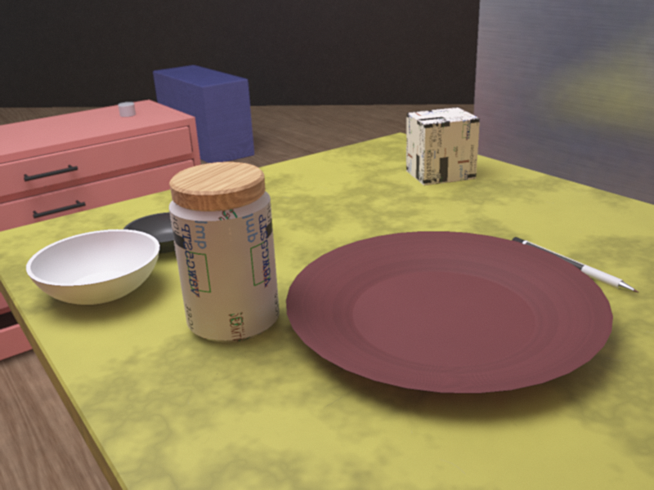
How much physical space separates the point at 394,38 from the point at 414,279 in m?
3.437

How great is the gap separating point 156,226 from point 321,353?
12.28 inches

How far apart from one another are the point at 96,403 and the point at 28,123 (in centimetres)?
156.4

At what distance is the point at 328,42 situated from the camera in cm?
382.2

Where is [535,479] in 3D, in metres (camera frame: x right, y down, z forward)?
(0.115, 0.130, 0.358)

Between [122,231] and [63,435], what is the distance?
35.69 inches

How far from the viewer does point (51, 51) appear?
13.391 feet

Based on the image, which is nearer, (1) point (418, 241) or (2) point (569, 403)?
(2) point (569, 403)

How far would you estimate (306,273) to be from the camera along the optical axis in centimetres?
55.0

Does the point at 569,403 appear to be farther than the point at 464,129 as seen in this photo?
No

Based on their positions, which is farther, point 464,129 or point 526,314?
point 464,129

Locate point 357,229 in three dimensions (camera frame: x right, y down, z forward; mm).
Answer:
(32, -17, 680)

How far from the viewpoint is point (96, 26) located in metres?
3.975

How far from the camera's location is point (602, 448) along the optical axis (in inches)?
14.85

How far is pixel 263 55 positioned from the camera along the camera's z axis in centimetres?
390.8

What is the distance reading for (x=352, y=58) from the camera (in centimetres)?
384.0

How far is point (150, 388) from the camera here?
1.465 ft
